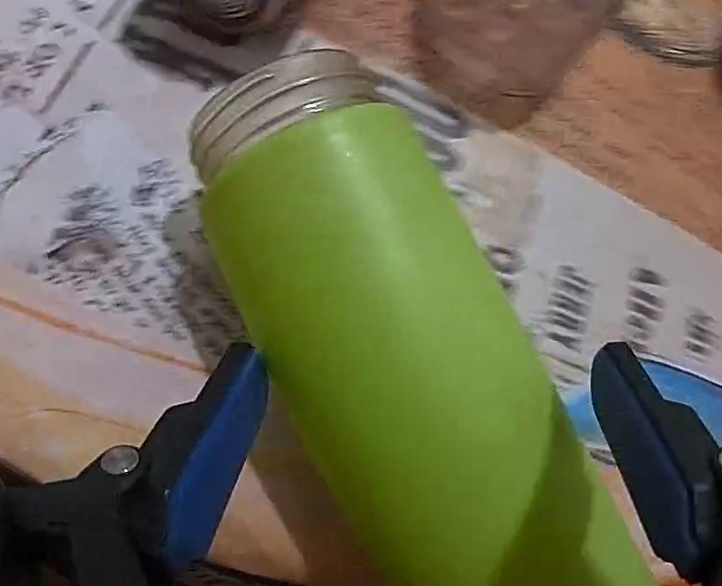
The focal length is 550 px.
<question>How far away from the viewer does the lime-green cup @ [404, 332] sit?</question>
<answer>roughly 10.9 centimeters</answer>
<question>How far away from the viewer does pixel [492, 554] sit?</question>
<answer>roughly 10.9 centimeters</answer>
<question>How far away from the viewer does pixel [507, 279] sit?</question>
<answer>roughly 18.5 centimeters</answer>
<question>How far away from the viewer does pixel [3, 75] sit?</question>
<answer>roughly 15.1 centimeters</answer>
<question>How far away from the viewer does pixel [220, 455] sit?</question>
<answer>roughly 9.5 centimeters</answer>
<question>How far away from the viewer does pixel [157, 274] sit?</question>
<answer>roughly 15.5 centimeters</answer>
